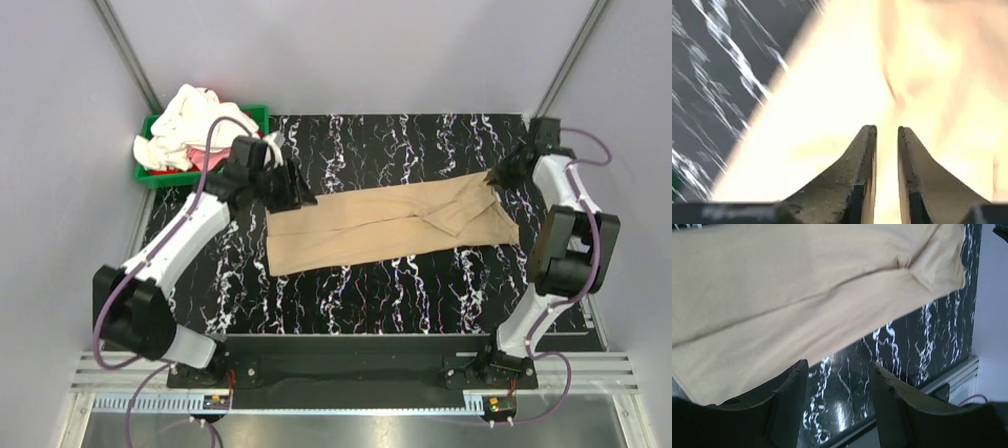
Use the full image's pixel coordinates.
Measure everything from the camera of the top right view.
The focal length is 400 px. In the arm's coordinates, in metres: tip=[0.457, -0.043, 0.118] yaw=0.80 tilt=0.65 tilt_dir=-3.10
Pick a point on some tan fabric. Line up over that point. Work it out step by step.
Tan fabric: at (897, 60)
Where the gripper would land: (963, 60)
Offset right in the picture ≈ -0.046 m
Offset up in the picture ≈ -0.013 m
Picture right, in the arm's axes = (cos(yaw), sin(yaw)) = (cos(0.80), sin(0.80)) = (0.697, 0.717)
Picture up, in the arm's axes = (-sin(yaw), cos(yaw)) = (-0.717, 0.697)
Move = offset right · picture right + offset up · picture up = -0.046 · (0.697, 0.717) + (-0.013) · (-0.717, 0.697) = (-0.023, -0.042) m
Target = tip + move = (0.457, -0.043) + (-0.023, -0.042) = (0.434, -0.085) m
Length of the move = √((-0.023)² + (-0.042)²) = 0.048 m
Already lined up (within 0.02 m)? 0.048 ≥ 0.02, so no
